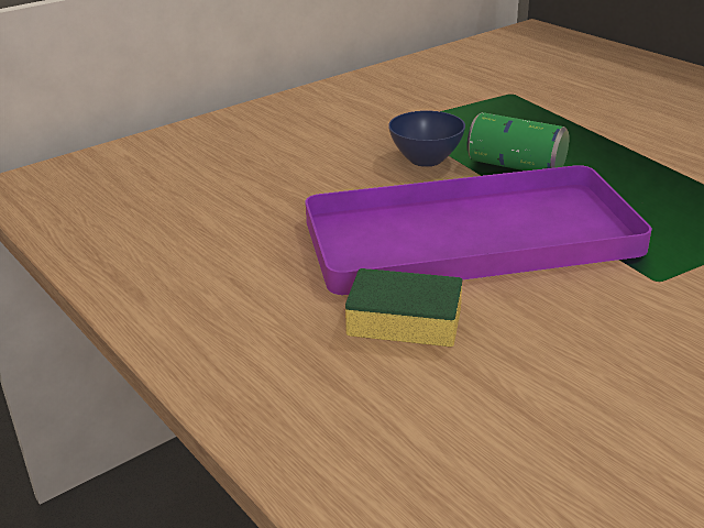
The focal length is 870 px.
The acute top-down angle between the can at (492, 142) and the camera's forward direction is 60°.
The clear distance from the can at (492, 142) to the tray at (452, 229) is 0.010 m.
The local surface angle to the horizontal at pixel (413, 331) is 90°.
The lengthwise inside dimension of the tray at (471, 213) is 0.366 m.
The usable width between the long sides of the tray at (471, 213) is 0.179 m.
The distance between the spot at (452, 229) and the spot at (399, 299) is 0.215 m.
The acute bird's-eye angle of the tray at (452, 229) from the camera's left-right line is 11°.
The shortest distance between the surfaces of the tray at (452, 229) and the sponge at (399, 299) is 0.010 m.
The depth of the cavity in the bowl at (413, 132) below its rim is 0.048 m.
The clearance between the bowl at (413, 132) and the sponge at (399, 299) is 0.300 m.
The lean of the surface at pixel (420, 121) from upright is 21°.
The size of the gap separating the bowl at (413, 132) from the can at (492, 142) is 0.007 m.
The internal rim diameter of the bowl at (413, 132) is 0.100 m.
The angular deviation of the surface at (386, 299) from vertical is 90°.
